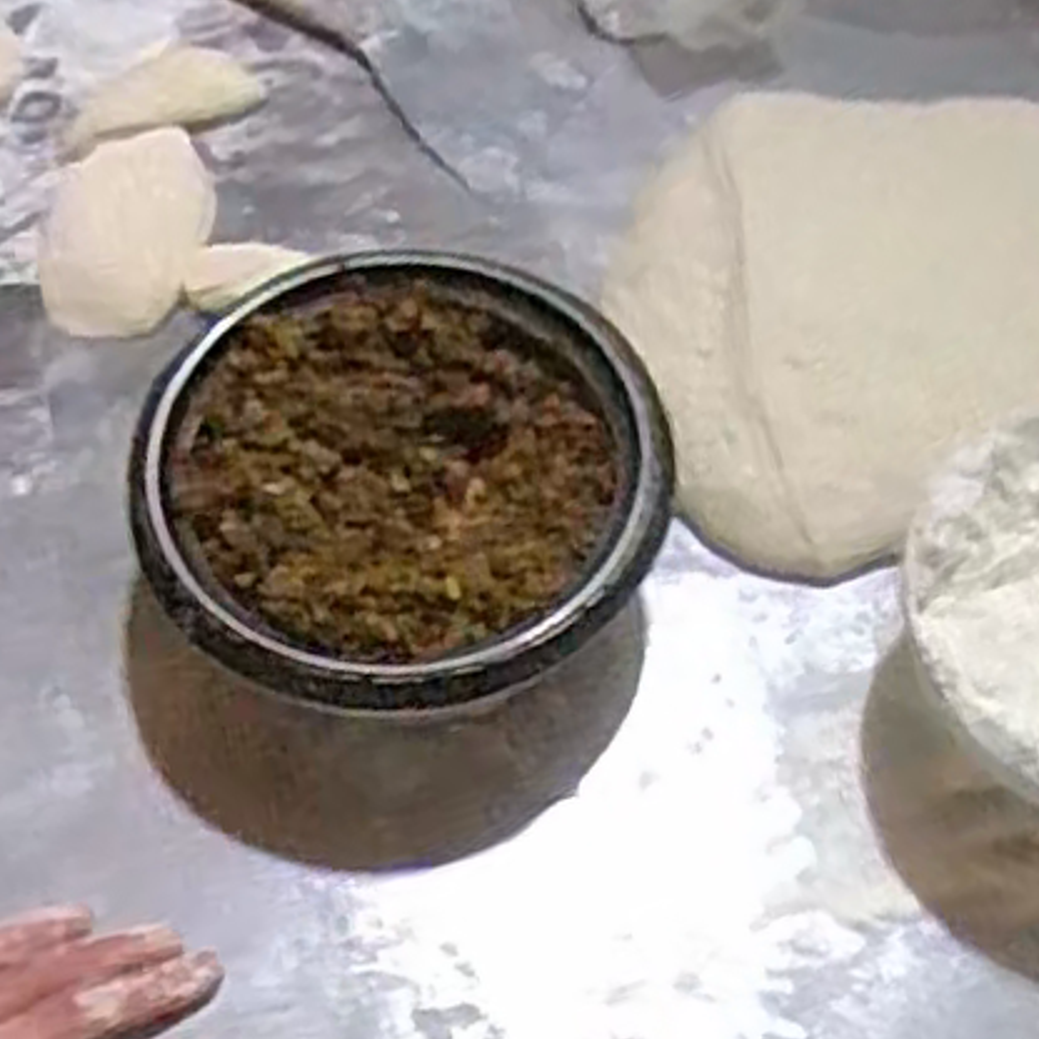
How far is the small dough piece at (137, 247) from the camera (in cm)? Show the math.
Edges: (126, 138), (126, 340)
True span ≈ 9.5 cm
Apparent span = 340 − 138 = 202 px
Focal length ≈ 1540 px
Depth = focal length × true span ÷ apparent span = 1540 × 9.5 ÷ 202 = 72.4 cm
